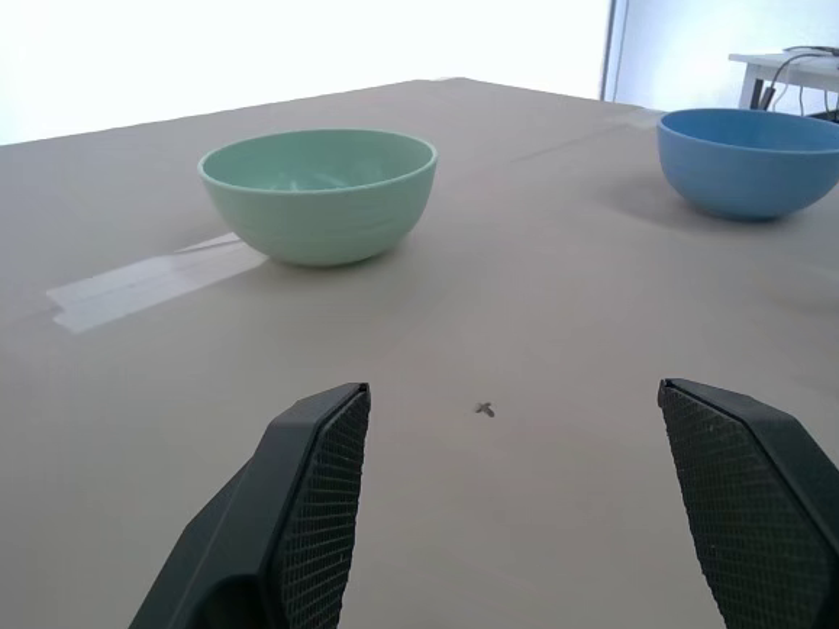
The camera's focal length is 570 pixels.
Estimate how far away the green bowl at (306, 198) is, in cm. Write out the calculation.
Actual size ≈ 12.0 cm
Opposite edges: (215, 203), (429, 192)
Size in the image = √((429 - 215)² + (203 - 192)²) = 214 px
Distance = focal length × actual size / size in the image = 570 × 12.0 / 214 = 32.0 cm
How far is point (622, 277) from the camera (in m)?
0.336
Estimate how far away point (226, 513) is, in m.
0.065
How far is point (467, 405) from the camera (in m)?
0.235
